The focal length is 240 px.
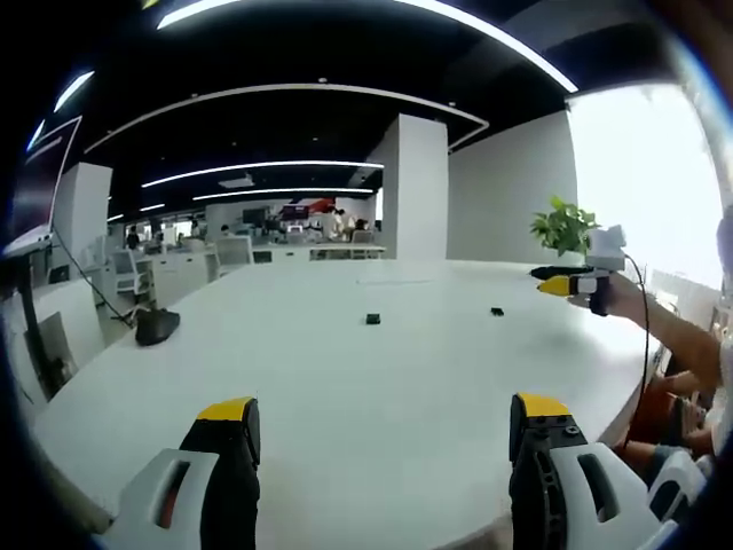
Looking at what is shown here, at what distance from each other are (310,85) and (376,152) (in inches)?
71.79

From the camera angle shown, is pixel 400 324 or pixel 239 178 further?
pixel 239 178

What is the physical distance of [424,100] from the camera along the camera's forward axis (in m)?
2.24

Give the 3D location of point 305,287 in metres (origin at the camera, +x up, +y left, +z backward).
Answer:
(0.003, 0.164, -0.534)

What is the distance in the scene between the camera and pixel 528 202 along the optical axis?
7.487 feet

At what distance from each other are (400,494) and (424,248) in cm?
317.6

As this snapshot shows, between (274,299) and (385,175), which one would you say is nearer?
(274,299)

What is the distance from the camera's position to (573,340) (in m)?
0.25

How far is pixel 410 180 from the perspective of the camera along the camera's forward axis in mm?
2896

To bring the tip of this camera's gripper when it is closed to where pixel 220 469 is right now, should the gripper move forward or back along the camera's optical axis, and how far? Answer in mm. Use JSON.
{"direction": "back", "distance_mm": 76}

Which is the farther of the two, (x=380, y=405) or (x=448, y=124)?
(x=448, y=124)

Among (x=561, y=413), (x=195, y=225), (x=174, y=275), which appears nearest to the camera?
(x=561, y=413)

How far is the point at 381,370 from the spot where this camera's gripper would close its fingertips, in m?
0.10

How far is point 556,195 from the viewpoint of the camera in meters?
1.92

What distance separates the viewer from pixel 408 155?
2.81 meters

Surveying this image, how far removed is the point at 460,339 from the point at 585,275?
217 millimetres

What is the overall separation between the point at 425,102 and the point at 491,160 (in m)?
1.20

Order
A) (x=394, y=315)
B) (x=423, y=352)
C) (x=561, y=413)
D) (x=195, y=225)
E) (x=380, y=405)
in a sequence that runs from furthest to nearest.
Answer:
(x=195, y=225) > (x=394, y=315) > (x=423, y=352) > (x=380, y=405) > (x=561, y=413)

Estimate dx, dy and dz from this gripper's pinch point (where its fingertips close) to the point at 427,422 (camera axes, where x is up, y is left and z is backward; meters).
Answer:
(-0.042, -0.037, -0.024)

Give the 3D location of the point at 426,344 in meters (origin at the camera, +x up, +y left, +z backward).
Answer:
(-0.065, -0.057, -0.273)

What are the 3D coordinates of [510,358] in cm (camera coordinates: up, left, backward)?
(-7.7, -14.6, -23.1)

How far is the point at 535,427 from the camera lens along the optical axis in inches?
2.55

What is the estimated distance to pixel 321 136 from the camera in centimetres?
348.5

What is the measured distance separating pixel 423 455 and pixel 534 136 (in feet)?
10.48

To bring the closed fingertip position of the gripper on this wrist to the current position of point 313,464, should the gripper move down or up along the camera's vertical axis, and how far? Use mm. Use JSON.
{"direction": "down", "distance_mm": 50}

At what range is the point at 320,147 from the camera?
152.76 inches

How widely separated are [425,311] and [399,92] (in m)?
2.93
